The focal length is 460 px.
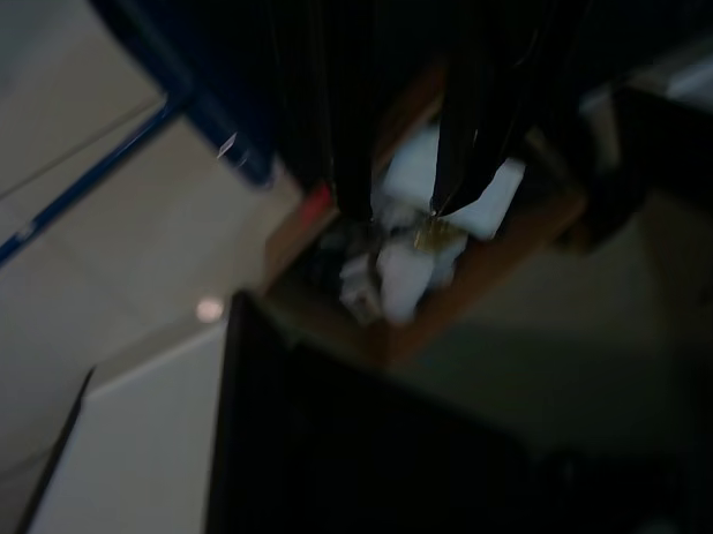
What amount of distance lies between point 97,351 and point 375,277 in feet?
1.808

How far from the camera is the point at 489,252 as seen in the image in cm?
77.2

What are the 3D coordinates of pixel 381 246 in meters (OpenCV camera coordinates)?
(0.041, -0.034, 0.741)

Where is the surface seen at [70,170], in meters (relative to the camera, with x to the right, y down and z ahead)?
(-0.424, -0.144, 0.684)

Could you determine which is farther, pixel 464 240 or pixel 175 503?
pixel 464 240

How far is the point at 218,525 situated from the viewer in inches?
19.28

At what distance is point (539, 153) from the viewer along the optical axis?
635 mm

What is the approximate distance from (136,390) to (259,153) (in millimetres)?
464

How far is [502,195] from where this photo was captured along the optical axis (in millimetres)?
642

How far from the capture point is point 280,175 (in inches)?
29.37

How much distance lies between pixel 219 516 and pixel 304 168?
50.1 centimetres

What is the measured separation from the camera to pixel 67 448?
0.747m

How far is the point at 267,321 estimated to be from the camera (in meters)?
0.880

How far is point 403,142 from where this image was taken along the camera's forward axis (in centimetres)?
58.3

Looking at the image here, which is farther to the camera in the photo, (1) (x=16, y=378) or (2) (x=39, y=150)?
(1) (x=16, y=378)

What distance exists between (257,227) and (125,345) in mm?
357

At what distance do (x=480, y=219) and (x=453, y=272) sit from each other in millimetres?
171

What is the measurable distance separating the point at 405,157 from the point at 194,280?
1.445 feet

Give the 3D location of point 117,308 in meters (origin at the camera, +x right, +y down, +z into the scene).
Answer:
(-0.431, 0.075, 0.828)

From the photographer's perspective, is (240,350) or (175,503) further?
(240,350)

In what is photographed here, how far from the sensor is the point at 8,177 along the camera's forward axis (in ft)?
2.218
